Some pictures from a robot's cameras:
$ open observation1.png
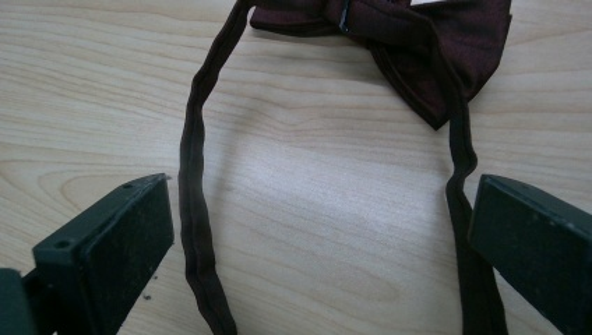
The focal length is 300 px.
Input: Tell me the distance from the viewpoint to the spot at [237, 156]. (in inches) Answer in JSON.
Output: {"value_in": 5.4}
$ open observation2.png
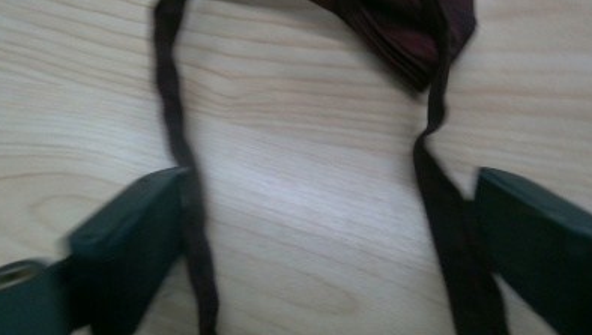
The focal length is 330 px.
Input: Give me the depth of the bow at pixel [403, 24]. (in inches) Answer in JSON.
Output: {"value_in": 4.3}
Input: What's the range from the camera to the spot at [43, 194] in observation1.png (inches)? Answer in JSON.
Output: {"value_in": 5.7}
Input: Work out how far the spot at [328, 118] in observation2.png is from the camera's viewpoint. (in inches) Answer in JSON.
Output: {"value_in": 4.6}
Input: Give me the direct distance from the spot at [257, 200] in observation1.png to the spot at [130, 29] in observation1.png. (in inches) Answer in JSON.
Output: {"value_in": 5.5}
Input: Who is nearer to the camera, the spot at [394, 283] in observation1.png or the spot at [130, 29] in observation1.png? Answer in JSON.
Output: {"value": "spot at [394, 283] in observation1.png"}
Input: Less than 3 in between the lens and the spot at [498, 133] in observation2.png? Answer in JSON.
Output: {"value": false}
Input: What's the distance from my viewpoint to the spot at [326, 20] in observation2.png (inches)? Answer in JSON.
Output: {"value_in": 5.3}
